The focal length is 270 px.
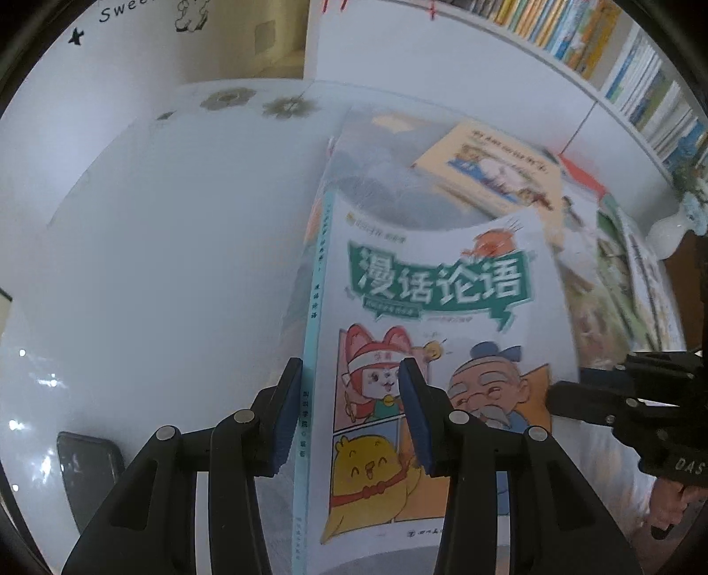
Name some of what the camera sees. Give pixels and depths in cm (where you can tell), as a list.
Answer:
- bookshelf [620, 67]
- white vase [668, 230]
- comic book [443, 288]: 17.7 cm

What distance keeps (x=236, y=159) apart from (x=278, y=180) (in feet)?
0.195

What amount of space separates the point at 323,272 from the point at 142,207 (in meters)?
0.191

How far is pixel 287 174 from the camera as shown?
0.221 metres

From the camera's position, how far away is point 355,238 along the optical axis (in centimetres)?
18.2

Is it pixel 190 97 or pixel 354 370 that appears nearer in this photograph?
pixel 354 370

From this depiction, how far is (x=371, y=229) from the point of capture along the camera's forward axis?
0.192m

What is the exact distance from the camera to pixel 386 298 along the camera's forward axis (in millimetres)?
165

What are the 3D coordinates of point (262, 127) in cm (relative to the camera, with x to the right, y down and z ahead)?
(-10.2, -19.5, 25.7)

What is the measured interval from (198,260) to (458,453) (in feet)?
0.621

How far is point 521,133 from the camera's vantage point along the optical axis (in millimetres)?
354

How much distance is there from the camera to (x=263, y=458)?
0.065m

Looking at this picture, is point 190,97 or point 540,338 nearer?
point 540,338

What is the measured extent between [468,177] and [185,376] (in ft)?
0.970

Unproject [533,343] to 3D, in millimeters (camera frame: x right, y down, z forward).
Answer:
(123, 32, 152)

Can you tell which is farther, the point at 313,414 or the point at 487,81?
the point at 487,81

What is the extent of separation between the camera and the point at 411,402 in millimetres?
95

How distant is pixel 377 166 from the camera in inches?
9.15
